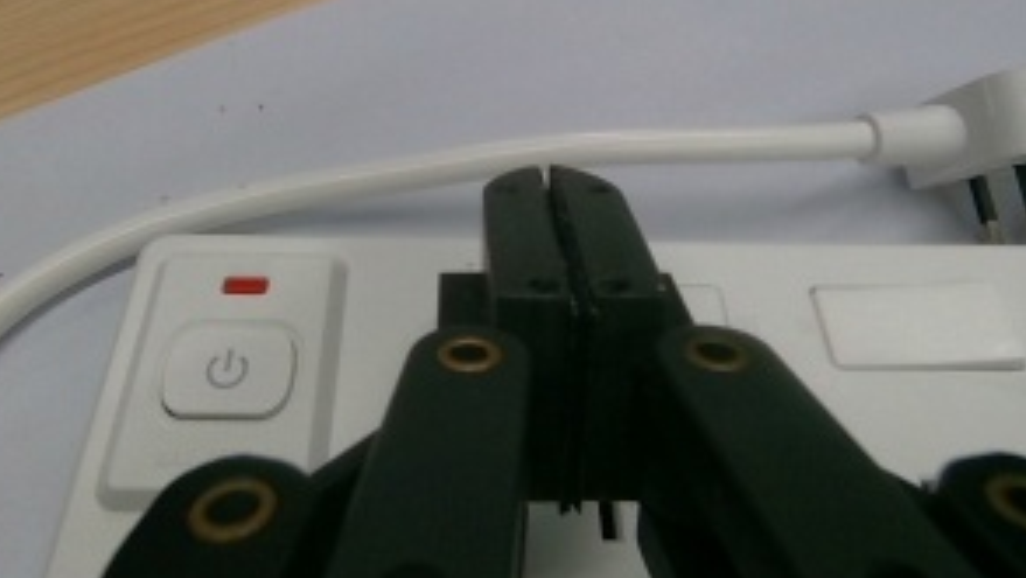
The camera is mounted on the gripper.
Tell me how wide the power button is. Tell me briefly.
Roughly 0.7 inches.
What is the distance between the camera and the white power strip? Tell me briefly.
4.4 inches from the camera.
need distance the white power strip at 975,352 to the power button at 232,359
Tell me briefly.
Around 4.3 inches.
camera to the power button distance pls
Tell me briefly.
Around 4.2 inches.
